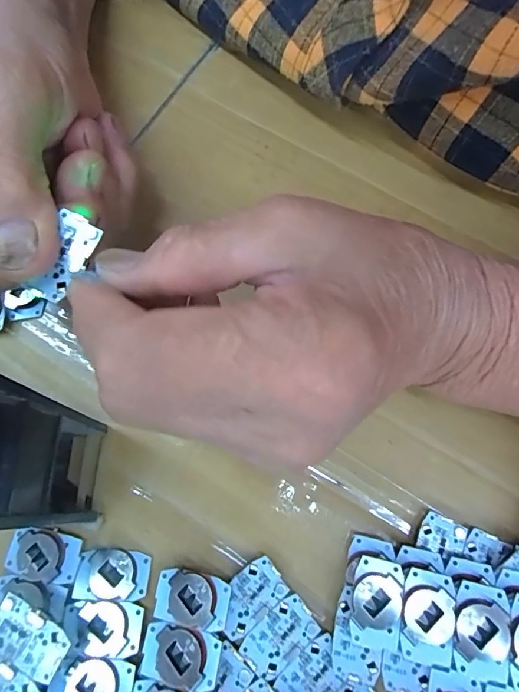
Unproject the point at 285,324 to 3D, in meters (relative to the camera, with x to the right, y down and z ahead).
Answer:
(0.006, -0.005, 0.095)

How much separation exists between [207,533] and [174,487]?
0.078ft

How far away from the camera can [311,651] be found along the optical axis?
0.16 meters

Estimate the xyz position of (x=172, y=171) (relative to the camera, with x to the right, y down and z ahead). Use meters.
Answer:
(-0.045, -0.090, 0.220)

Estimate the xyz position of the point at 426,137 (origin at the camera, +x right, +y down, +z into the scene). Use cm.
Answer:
(8.2, -10.2, 20.9)

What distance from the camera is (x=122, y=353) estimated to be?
97 mm

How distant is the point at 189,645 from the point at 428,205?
0.718 ft

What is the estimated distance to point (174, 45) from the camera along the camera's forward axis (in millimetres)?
263

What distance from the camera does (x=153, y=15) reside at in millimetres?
258

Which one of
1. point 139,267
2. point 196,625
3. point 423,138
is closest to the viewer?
point 139,267

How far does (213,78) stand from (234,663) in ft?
0.92

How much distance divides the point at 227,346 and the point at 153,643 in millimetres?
133

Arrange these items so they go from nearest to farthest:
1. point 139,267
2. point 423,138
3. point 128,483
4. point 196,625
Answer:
point 139,267, point 196,625, point 128,483, point 423,138

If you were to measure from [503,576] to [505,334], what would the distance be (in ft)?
0.31

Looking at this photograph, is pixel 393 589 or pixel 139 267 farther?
pixel 393 589

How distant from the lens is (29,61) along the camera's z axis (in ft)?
0.45

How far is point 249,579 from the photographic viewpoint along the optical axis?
0.17m

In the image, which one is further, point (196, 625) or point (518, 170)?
point (518, 170)

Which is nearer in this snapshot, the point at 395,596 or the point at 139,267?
the point at 139,267

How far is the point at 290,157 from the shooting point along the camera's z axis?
0.23m

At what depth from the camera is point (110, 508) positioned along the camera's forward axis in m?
0.18

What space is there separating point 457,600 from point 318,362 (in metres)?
0.12

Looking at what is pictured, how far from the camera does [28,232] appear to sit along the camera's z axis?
134 mm
